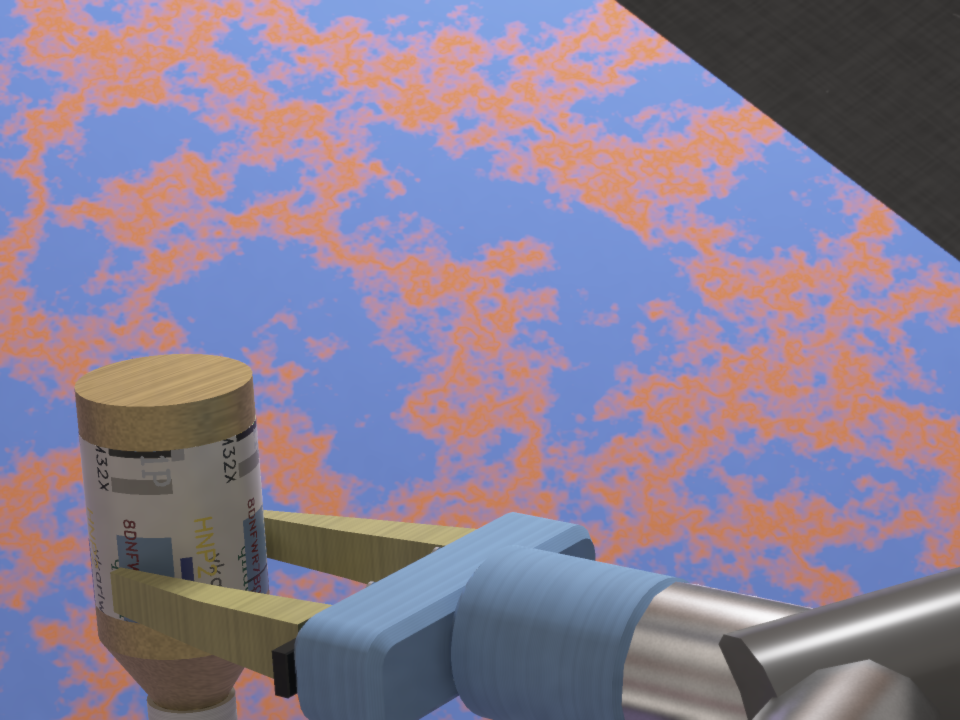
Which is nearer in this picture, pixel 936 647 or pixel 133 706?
pixel 936 647

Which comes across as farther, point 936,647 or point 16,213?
point 16,213

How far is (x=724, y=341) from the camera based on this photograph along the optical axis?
1.226 m

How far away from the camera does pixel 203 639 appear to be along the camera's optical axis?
2.882 feet

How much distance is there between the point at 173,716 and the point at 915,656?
0.286 meters

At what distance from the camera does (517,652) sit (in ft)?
2.708

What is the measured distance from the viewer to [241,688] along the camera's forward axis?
1109 mm

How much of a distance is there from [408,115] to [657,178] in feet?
0.395

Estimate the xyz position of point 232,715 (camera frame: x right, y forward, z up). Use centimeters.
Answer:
(-8.4, 94.8, -12.0)

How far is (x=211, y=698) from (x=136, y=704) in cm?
17.3

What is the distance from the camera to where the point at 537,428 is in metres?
1.194

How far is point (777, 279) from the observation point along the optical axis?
1.249m

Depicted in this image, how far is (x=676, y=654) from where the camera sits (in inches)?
31.38

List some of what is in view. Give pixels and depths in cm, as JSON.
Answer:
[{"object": "bottle", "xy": [172, 509], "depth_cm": 90.1}]

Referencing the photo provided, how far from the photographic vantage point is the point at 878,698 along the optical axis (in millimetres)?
740

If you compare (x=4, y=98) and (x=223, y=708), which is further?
(x=4, y=98)

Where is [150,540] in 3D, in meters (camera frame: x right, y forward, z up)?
(-0.106, 0.904, -0.058)

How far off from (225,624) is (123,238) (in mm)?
416
